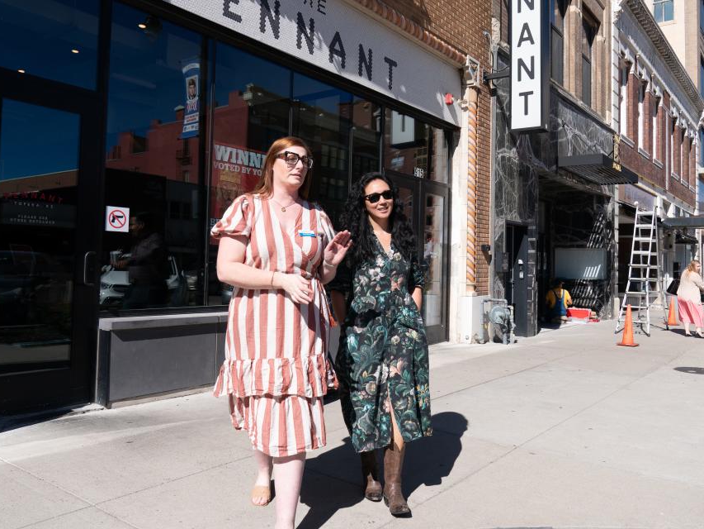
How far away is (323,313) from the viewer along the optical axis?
294 cm

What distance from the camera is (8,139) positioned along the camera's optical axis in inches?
185

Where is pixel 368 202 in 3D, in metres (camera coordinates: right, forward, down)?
(0.10, 3.41, -0.36)

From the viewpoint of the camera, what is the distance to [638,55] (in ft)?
59.5

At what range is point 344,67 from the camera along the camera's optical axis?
25.0 ft

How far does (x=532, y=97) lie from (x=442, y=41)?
77.3 inches

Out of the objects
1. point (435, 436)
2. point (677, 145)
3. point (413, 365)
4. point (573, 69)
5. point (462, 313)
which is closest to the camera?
point (413, 365)

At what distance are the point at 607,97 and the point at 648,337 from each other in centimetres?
719

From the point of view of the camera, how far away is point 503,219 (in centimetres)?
1068

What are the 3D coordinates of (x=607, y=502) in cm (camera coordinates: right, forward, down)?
(149, 340, 138)

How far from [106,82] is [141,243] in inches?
58.2

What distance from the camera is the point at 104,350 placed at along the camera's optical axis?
5.15 meters

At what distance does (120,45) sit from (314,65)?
247cm

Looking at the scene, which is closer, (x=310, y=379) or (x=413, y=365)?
(x=310, y=379)

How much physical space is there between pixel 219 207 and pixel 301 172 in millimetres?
3538

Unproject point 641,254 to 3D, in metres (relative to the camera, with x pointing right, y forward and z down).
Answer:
(6.85, 13.75, -0.24)

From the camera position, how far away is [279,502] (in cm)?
268

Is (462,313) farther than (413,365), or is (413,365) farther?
(462,313)

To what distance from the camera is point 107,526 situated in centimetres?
294

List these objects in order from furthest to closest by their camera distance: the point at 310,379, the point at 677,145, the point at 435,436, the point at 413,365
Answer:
1. the point at 677,145
2. the point at 435,436
3. the point at 413,365
4. the point at 310,379

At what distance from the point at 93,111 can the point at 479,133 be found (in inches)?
268

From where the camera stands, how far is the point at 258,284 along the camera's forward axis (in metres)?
2.64

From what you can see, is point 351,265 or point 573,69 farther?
point 573,69
